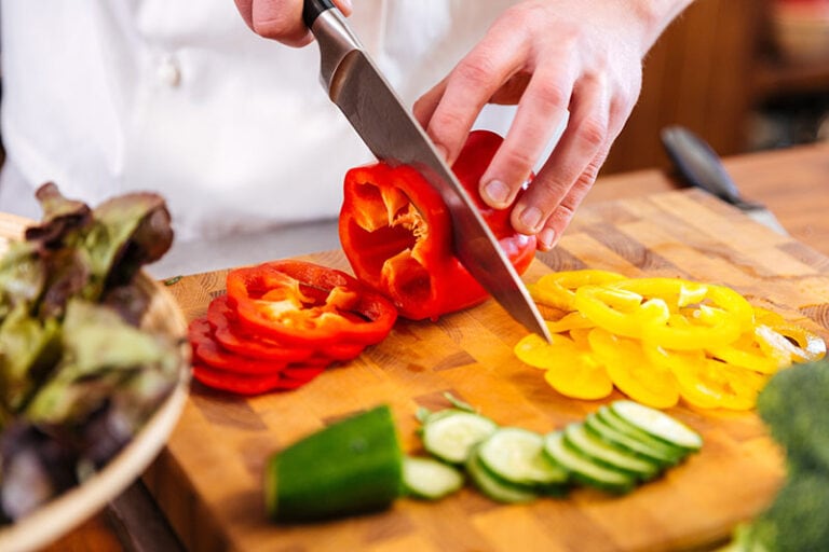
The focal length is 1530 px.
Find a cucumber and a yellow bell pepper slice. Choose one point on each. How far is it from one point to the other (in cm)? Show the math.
Cucumber: pixel (337, 470), depth ≈ 68.5 cm
Yellow bell pepper slice: pixel (566, 367), depth ≈ 80.5 cm
Difference across the image ≈ 12.1 cm
Depth difference = 80.5 - 68.5 = 12.0 cm
Distance = sqrt(difference across the image^2 + depth difference^2) = sqrt(12.1^2 + 12.0^2) = 17.0 cm
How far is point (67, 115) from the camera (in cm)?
105.4
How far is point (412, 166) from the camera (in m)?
0.833
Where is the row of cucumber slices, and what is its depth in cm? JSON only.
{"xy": [547, 456], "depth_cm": 71.9}
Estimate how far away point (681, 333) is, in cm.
79.5
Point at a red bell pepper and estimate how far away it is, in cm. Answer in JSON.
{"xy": [421, 234], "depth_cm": 83.8}
